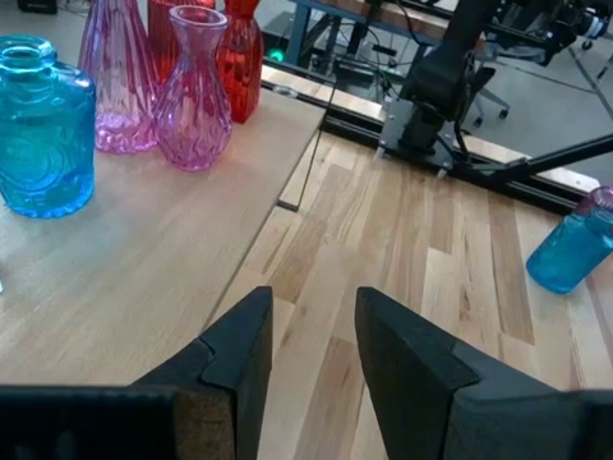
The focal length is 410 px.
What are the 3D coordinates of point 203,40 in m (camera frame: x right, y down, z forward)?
(-0.066, -0.120, 0.259)

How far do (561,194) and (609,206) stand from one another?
7.36 inches

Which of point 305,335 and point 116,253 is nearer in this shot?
point 116,253

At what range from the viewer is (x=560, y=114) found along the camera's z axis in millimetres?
3645

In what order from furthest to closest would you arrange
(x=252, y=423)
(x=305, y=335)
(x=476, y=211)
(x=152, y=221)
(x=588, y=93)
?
1. (x=588, y=93)
2. (x=476, y=211)
3. (x=305, y=335)
4. (x=152, y=221)
5. (x=252, y=423)

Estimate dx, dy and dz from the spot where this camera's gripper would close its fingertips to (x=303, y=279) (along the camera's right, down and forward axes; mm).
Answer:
(-8, 35, 356)

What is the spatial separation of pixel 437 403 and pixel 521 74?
4.977 m

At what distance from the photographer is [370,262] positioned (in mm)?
511

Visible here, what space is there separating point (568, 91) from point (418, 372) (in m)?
5.042

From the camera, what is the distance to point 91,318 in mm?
211

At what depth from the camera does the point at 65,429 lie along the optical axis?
0.034 meters

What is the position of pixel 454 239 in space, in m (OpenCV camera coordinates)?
(0.203, 0.013, 0.584)

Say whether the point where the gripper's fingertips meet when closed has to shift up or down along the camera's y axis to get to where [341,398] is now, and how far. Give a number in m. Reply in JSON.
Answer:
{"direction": "down", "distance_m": 0.131}

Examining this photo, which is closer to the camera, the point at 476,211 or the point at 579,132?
the point at 476,211

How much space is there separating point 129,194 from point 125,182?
0.047ft

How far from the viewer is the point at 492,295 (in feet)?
1.702

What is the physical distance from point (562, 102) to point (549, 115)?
18.36 inches

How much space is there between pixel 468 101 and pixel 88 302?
0.605 m

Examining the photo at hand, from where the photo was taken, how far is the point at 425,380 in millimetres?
68

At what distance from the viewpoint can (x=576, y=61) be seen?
16.806ft

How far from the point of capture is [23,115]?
202 mm

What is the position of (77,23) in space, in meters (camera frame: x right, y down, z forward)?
(-1.640, -1.474, 2.849)

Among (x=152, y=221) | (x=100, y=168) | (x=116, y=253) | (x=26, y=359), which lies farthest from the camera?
(x=100, y=168)

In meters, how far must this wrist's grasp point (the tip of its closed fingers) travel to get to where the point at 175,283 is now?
0.155

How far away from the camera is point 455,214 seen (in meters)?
0.634

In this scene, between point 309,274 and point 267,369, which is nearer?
point 267,369

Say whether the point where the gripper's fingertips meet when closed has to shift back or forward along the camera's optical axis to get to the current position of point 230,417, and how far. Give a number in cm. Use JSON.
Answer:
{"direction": "back", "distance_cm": 5.4}
